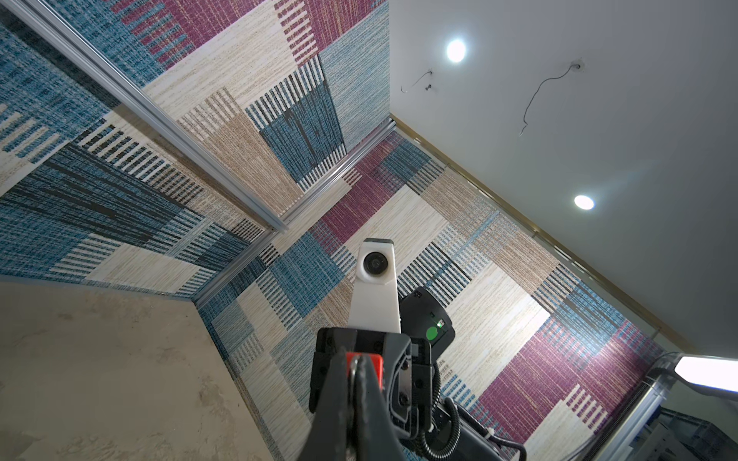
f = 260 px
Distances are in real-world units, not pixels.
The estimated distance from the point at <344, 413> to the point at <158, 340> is 0.781 meters.
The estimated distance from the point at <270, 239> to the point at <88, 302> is 0.488 meters.
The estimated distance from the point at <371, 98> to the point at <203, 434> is 0.931 meters.
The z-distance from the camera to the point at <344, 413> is 0.066 meters.
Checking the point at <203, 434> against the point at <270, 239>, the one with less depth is the point at <203, 434>.
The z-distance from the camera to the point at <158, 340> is 0.638 meters.
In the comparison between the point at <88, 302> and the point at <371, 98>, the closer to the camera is the point at <88, 302>.
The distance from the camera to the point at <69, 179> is 0.458 meters.
